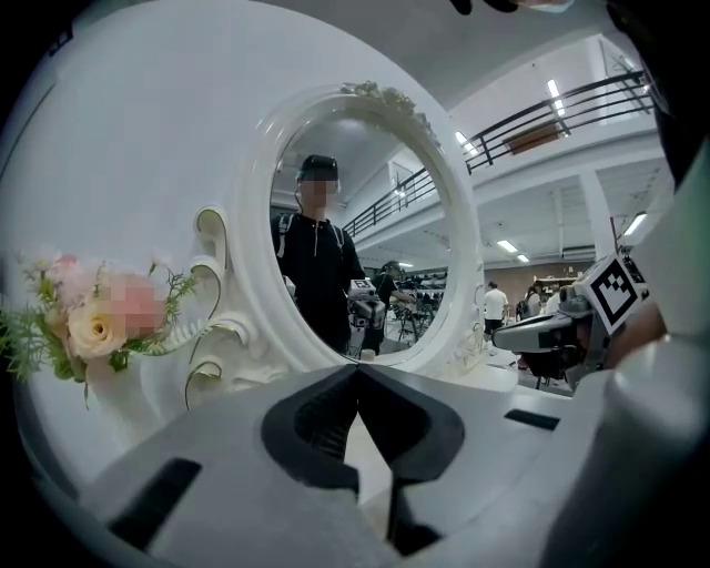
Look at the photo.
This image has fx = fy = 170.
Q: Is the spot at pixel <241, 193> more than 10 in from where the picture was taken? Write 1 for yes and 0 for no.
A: 0
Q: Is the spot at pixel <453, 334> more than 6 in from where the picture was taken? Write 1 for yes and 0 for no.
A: 1
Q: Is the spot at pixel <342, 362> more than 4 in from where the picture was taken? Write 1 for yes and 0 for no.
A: 1
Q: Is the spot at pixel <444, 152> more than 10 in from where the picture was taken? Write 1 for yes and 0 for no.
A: 1
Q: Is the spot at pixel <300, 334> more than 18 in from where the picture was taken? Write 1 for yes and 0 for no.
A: 0
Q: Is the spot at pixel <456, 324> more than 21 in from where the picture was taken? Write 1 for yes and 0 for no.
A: 0
